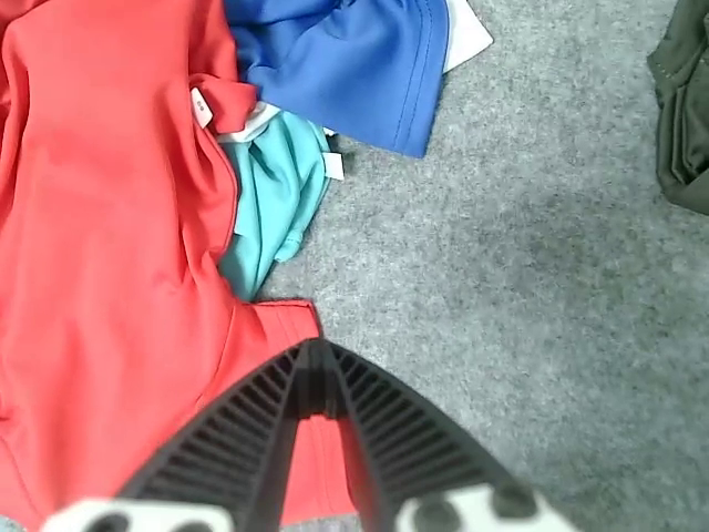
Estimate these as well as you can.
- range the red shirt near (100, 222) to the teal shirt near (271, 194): 88 mm
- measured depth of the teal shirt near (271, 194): 254 mm
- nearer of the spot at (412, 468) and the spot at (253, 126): the spot at (412, 468)
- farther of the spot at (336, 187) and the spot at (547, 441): the spot at (336, 187)
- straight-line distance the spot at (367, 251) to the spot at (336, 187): 39 mm
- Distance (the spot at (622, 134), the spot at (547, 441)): 150 mm
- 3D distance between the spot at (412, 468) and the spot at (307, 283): 185 mm
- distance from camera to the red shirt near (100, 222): 255 mm
